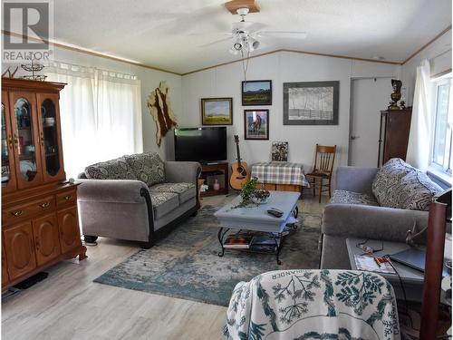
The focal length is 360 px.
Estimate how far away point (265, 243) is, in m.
3.514
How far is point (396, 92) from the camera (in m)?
4.348
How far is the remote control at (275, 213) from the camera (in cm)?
331.1
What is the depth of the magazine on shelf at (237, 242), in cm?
351.4
